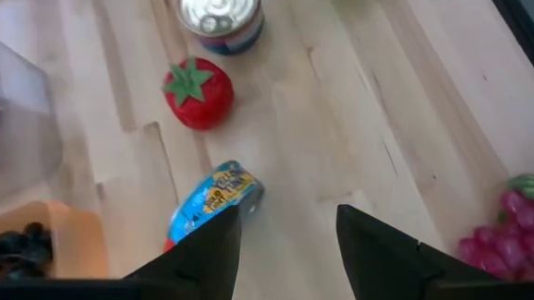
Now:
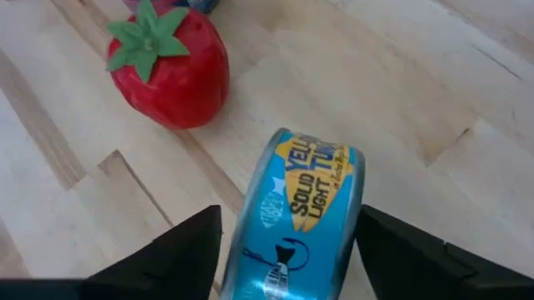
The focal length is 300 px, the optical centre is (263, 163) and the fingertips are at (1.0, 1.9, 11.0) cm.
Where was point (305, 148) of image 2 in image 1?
[227, 178]
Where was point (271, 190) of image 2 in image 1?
[201, 192]
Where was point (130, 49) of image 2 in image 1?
[177, 83]
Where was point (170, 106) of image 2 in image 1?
[188, 121]
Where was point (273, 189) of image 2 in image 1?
[202, 192]
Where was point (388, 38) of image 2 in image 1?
[339, 119]
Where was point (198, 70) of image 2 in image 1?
[206, 109]
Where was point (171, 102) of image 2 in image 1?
[188, 120]
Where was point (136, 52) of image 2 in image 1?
[179, 86]
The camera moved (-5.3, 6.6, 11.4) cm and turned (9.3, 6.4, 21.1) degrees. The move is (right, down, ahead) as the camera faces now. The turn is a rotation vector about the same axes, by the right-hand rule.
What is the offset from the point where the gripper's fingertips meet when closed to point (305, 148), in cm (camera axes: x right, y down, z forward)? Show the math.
Same point in image 1: (227, 178)
Lens distortion: small
With the camera's turn undone = (227, 178) rotated by (-9.3, -6.4, -21.1) degrees = (209, 246)
Disparity in y = 246 - 148 = 98 px
Pixels from centre = 246 - 163 = 83 px
Depth = (focal length · move down - pixels from centre · move ahead) / disparity = (300 · 6.6 - 83 · 11.4) / 98 = (1980 - 946.2) / 98 = 1033.8 / 98 = 10.5 cm
Right of the camera = (x - centre x) · depth / focal length = (305 - 263) · 10.5 / 300 = 1.5 cm
Down from the camera = (y - centre y) · depth / focal length = (148 - 163) · 10.5 / 300 = -0.5 cm
From the fingertips = (right, down, depth) - fingertips = (1.5, -0.5, 10.5) - (1.0, 1.9, 11.0) = (0.5, -2.4, -0.5) cm
Is that point where the fingertips would close? no
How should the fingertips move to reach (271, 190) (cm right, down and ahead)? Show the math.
Same point in image 1: (201, 192)
Lens distortion: small
With the camera's turn undone = (201, 192) rotated by (-9.3, -6.4, -21.1) degrees = (188, 271)
Disparity in x = 188 - 271 = -83 px
Pixels from centre = 188 - 263 = -75 px
Depth = (focal length · move right - pixels from centre · move ahead) / disparity = (300 · (-5.3) - (-75) · 11.4) / (-83) = (-1590 - (-855)) / (-83) = -735 / (-83) = 8.9 cm
Right of the camera = (x - centre x) · depth / focal length = (271 - 263) · 8.9 / 300 = 0.2 cm
Down from the camera = (y - centre y) · depth / focal length = (190 - 163) · 8.9 / 300 = 0.8 cm
From the fingertips = (right, down, depth) - fingertips = (0.2, 0.8, 8.9) - (1.0, 1.9, 11.0) = (-0.8, -1.1, -2.1) cm
Is that point where the fingertips would close? maybe
